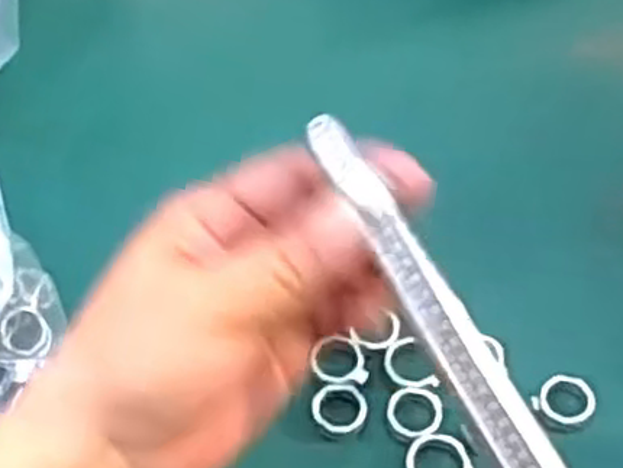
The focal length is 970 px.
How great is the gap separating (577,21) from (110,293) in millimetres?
332

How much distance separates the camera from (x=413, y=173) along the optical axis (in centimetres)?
28.0

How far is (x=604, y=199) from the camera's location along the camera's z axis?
0.445 meters

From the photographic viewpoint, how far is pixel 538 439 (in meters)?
0.272

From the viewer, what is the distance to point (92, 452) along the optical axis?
0.877 ft

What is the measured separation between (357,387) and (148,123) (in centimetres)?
18.5

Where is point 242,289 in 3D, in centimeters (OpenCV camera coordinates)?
(-1.9, 1.5, 26.4)

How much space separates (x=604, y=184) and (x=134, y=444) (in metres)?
0.266

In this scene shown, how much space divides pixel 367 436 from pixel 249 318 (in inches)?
5.11

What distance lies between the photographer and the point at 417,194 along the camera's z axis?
27.8 centimetres

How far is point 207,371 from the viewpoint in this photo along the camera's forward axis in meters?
0.265

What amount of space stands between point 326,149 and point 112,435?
3.90 inches

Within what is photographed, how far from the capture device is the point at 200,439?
28.1 centimetres

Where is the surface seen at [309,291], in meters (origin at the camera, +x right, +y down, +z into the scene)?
(-0.001, 0.016, 0.270)

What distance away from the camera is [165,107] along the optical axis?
0.492 metres

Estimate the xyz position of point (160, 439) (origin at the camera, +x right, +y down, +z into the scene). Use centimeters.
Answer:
(-4.3, 5.8, 27.4)

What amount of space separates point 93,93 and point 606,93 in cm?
25.2

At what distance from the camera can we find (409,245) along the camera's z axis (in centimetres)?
27.2
